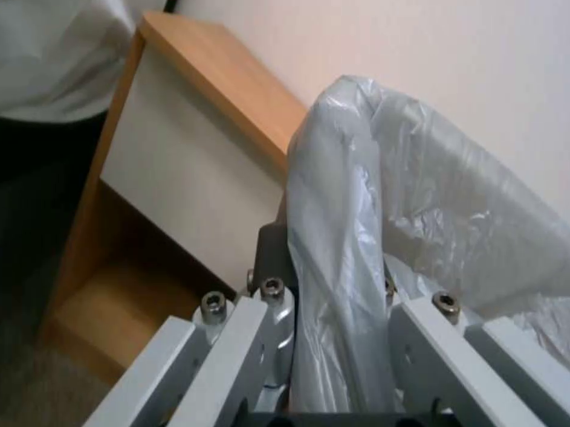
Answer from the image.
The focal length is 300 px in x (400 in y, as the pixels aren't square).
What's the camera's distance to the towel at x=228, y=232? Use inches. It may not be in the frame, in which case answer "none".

none

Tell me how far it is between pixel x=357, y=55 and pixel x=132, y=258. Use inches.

21.8in.

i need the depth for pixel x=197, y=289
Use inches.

26.0in.

